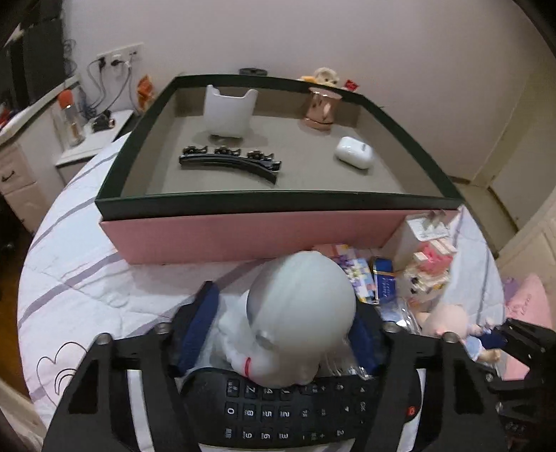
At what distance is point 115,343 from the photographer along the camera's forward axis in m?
0.060

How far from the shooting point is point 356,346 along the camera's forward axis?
7.8 cm

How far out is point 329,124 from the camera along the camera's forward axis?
0.271 m

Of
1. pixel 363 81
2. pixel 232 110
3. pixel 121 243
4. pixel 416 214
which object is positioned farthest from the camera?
pixel 363 81

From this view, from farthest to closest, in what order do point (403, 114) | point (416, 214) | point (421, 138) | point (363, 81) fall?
point (421, 138), point (403, 114), point (363, 81), point (416, 214)

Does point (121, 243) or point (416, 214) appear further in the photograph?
point (416, 214)

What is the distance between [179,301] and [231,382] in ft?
0.187

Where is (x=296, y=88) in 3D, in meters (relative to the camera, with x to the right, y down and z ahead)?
(0.026, -0.191, 0.261)

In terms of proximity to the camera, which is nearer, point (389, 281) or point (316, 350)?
point (316, 350)

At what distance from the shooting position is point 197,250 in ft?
0.403

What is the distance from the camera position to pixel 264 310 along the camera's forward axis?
77 mm

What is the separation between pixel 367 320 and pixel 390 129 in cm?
25.1

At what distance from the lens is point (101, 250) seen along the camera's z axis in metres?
0.120

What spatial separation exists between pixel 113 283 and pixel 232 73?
104.7cm

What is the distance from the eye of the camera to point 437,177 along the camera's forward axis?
17.8cm

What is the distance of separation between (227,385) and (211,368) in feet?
0.039

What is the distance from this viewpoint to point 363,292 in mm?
121

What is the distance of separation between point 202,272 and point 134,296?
4.9 centimetres

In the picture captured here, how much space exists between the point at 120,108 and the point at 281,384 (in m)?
1.239

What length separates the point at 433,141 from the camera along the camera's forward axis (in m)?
1.420

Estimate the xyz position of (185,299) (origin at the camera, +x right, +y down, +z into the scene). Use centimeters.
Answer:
(-5.6, 4.4, 11.8)

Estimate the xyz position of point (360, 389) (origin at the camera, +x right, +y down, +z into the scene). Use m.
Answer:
(0.047, 0.092, 0.091)
